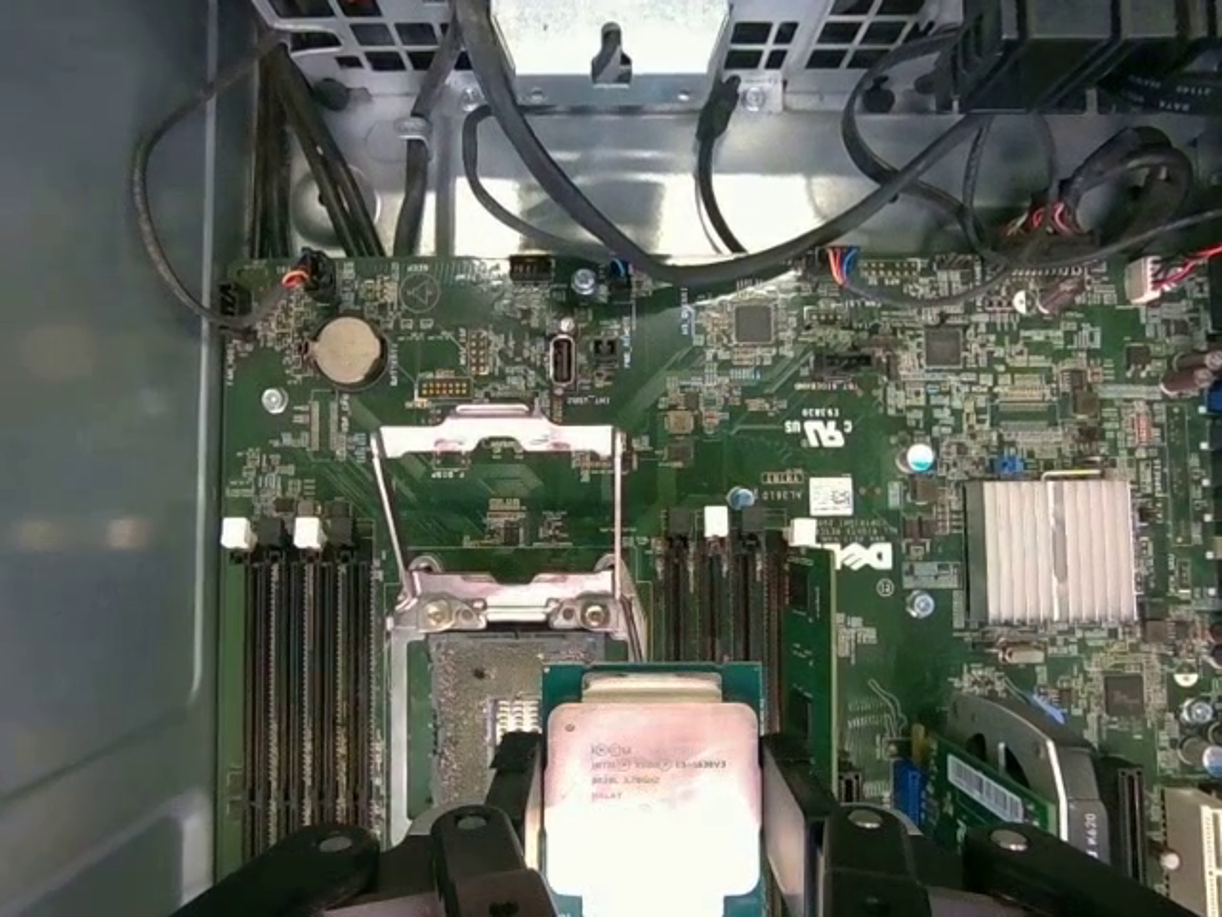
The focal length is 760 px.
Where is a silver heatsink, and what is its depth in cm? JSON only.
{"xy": [1051, 543], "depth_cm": 21.6}
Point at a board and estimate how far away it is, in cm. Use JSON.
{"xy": [778, 396], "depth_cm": 23.0}
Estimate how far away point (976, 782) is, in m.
0.182
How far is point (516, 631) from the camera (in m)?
0.222
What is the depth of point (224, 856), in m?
0.220
